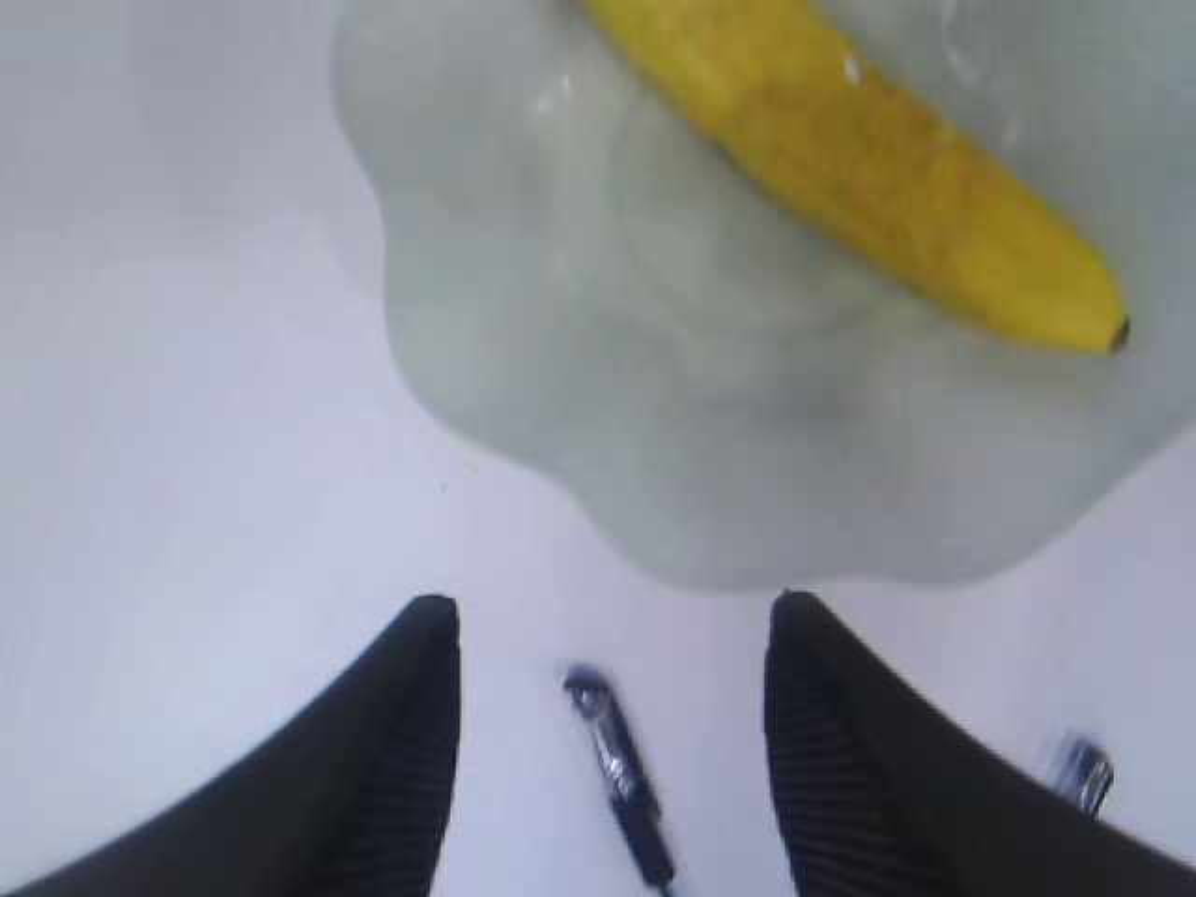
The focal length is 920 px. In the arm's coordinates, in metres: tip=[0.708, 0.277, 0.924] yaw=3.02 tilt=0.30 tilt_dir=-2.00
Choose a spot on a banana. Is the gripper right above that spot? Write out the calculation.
Banana: at (757, 73)
Where the gripper would land: (562, 488)
Error right in the picture ≈ 0.045 m
Error up in the picture ≈ 0.106 m
Picture right, in the arm's axes = (cos(yaw), sin(yaw)) = (cos(3.02), sin(3.02)) = (-0.993, 0.121)
Picture up, in the arm's axes = (-sin(yaw), cos(yaw)) = (-0.121, -0.993)
Move = error right * picture right + error up * picture up = 0.045 * (-0.993, 0.121) + 0.106 * (-0.121, -0.993) = (-0.058, -0.100) m
New position = tip + move = (0.708, 0.277) + (-0.058, -0.100) = (0.650, 0.177) m
Length of the move = sqrt((-0.058)^2 + (-0.100)^2) = 0.116 m
Lined up (within 0.02 m)? 0.116 >= 0.02, so no
